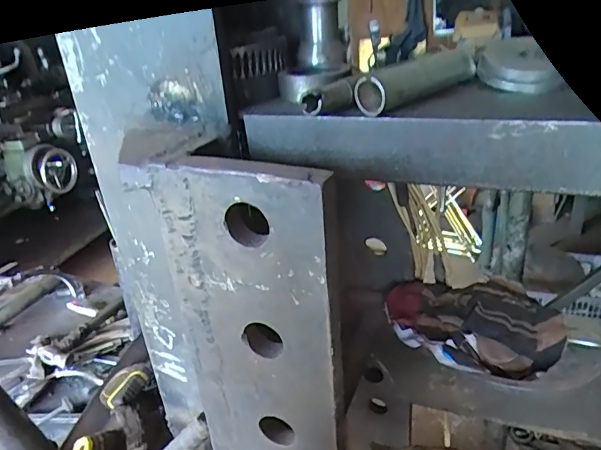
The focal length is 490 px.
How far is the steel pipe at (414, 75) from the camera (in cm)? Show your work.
Edges: (355, 101), (473, 54)
True span ≈ 9.6 cm
Span in the image = √((473 − 355)² + (101 − 54)²) = 127 px
Distance from the camera = focal length × true span / span in the image = 490 × 9.6 / 127 = 37.0 cm
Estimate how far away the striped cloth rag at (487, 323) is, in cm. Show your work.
Edges: (384, 307), (567, 339)
True span ≈ 21.6 cm
Span in the image = √((567 − 384)² + (339 − 307)²) = 186 px
Distance from the camera = focal length × true span / span in the image = 490 × 21.6 / 186 = 56.9 cm
